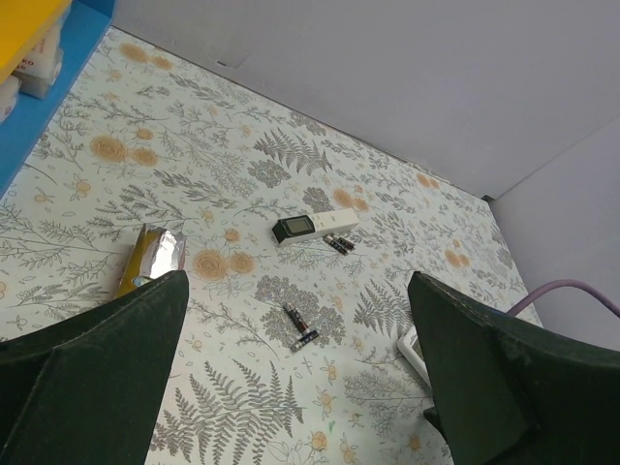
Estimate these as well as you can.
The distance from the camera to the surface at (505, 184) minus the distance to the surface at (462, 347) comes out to 878 millimetres.
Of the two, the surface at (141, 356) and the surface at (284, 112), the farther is the surface at (284, 112).
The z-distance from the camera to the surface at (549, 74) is 729 millimetres.
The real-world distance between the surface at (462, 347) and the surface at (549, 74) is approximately 839 millimetres.
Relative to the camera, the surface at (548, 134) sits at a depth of 853 millimetres.
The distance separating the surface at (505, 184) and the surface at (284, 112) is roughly 637 millimetres.
